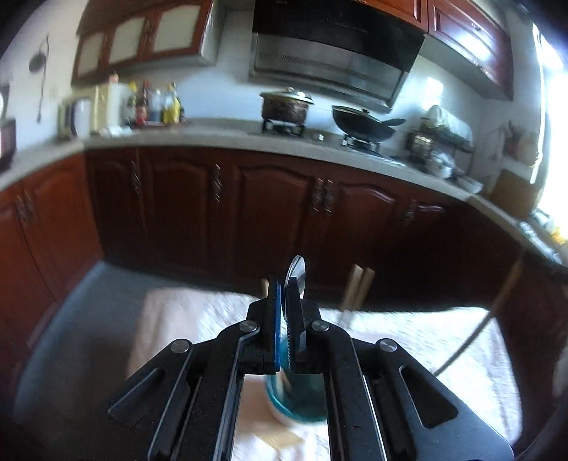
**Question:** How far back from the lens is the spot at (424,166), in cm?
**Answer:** The camera is 100.6 centimetres from the spot at (424,166).

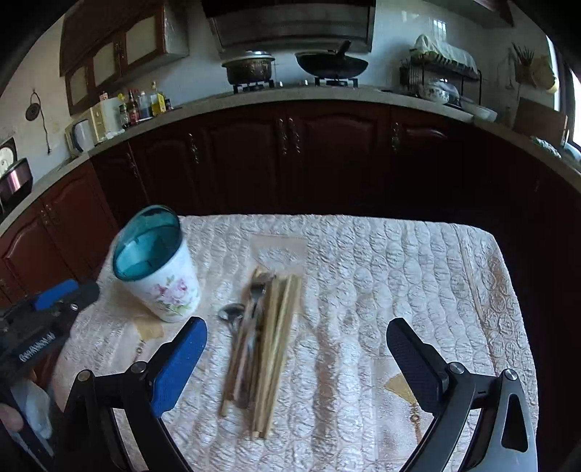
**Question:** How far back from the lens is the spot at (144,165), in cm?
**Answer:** The camera is 85.8 centimetres from the spot at (144,165).

